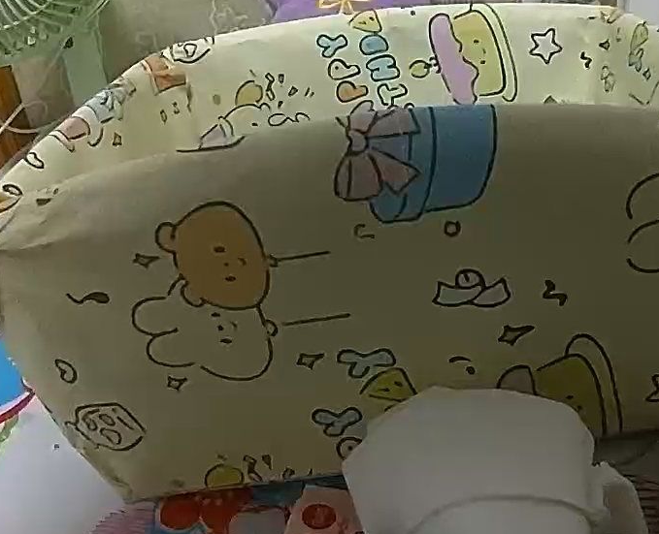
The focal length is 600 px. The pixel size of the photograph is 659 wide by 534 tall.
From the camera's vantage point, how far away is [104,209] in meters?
0.107

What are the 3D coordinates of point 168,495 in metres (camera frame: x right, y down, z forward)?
(-0.051, 0.065, 0.167)

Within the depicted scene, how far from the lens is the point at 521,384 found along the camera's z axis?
0.133m

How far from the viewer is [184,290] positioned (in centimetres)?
11.8

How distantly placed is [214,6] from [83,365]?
55.5 cm

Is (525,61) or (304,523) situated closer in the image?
(304,523)

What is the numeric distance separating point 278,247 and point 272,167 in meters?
0.016

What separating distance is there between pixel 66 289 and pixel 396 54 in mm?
168

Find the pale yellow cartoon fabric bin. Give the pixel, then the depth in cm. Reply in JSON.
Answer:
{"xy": [412, 273], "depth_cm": 11.6}

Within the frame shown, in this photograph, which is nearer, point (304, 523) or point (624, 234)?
point (624, 234)

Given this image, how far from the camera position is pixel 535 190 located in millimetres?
105

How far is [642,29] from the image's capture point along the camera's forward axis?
188 millimetres

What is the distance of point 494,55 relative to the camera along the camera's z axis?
231 millimetres

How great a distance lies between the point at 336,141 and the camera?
0.335ft

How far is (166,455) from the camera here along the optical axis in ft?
0.481

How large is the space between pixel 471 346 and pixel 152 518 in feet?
0.349

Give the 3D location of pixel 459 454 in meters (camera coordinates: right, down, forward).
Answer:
(0.023, 0.033, 0.100)

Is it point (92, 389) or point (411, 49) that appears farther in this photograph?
point (411, 49)
